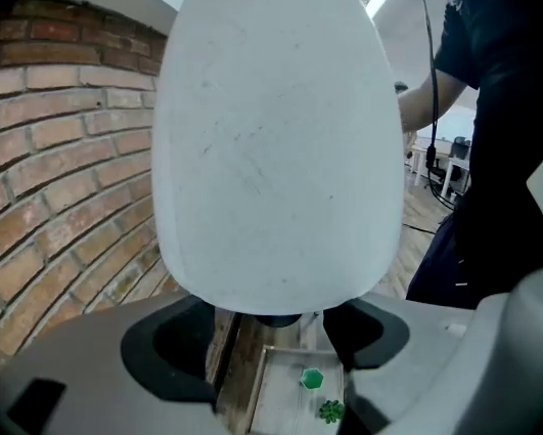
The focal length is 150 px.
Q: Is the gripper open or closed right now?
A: Looks open, with a gap between the dark fingers.
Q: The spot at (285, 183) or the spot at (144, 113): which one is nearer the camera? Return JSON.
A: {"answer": "spot at (285, 183)"}
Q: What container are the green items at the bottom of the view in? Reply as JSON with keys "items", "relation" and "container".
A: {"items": "green items", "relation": "in", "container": "shallow pale tray"}
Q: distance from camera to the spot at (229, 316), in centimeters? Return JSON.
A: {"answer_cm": 83.8}
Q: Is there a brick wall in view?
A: Yes, there's a brick wall on the left.
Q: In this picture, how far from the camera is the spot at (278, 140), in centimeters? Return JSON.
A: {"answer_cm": 3.9}
